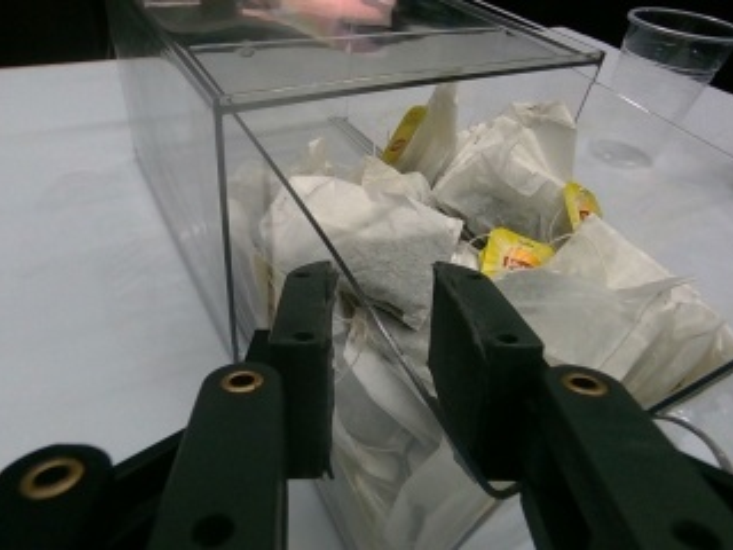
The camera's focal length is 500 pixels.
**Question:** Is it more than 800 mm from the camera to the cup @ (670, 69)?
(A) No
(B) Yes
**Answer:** A

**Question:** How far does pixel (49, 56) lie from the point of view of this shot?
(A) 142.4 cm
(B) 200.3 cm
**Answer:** A

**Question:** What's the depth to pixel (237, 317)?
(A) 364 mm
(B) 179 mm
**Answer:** B

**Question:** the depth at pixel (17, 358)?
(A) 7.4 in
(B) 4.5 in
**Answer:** A

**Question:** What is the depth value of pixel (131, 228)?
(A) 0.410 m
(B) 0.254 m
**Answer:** B

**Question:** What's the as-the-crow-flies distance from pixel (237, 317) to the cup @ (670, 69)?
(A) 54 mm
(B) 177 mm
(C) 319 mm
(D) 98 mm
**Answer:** C

